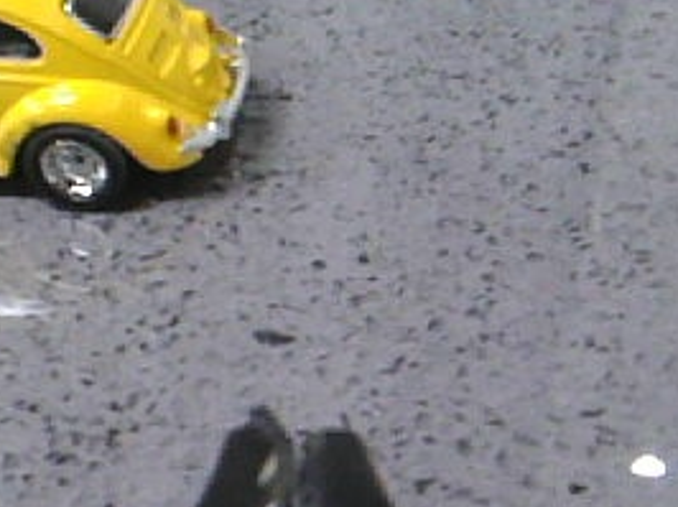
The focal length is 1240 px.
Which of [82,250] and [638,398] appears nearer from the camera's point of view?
[638,398]

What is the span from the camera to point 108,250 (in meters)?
0.208

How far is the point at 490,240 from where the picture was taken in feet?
0.702

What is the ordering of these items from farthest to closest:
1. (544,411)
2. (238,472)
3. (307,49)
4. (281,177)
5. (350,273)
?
1. (307,49)
2. (281,177)
3. (350,273)
4. (544,411)
5. (238,472)

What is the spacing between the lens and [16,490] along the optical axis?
17.0 cm

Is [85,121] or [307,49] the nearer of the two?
[85,121]

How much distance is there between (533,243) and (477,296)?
0.017 metres

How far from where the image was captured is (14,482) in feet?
0.561

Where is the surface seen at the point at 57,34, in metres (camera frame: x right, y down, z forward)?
(-0.046, -0.036, 0.200)

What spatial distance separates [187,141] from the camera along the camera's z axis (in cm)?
21.1

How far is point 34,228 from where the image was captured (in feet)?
0.696

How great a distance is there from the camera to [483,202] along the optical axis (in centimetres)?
22.2

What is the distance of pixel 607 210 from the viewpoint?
0.726ft

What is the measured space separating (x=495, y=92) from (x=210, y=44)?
60mm

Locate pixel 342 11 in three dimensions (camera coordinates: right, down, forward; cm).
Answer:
(0.1, -5.4, 27.3)

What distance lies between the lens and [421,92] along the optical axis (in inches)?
9.80

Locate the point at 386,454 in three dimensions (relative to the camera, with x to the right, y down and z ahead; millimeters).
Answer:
(7, 28, 178)

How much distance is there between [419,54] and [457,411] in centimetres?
10.0

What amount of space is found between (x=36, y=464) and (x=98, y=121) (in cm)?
6.0

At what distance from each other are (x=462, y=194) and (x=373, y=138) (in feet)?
0.075

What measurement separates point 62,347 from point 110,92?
0.044m

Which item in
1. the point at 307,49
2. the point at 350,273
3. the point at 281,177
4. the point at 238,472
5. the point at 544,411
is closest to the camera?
the point at 238,472

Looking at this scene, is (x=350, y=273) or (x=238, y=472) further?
(x=350, y=273)
